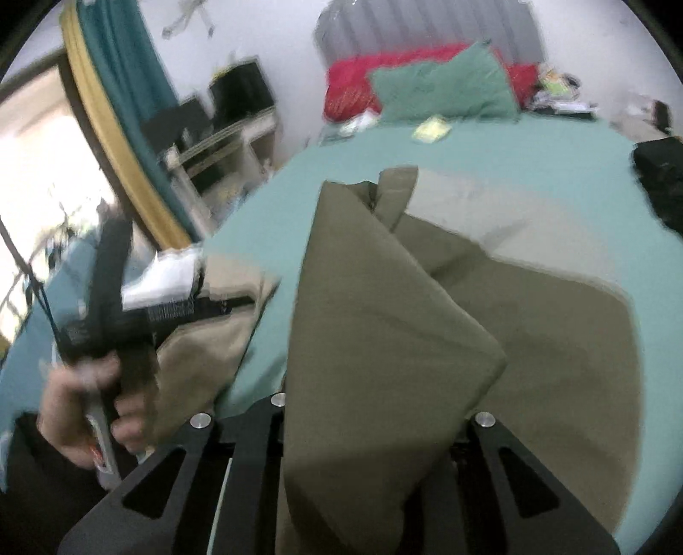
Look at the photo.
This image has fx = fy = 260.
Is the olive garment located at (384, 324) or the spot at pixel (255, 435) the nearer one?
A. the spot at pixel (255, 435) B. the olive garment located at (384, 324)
A
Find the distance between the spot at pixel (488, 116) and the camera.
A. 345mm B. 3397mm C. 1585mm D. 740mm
D
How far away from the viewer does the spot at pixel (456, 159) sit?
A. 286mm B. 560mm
B
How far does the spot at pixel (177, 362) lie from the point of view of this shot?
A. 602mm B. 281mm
B
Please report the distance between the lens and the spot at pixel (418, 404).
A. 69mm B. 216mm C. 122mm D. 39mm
A
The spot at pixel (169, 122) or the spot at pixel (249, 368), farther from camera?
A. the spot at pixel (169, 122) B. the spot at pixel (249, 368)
A
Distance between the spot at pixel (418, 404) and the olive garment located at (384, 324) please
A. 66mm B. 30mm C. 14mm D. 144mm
B
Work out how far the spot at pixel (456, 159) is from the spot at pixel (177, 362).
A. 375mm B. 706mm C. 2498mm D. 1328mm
B
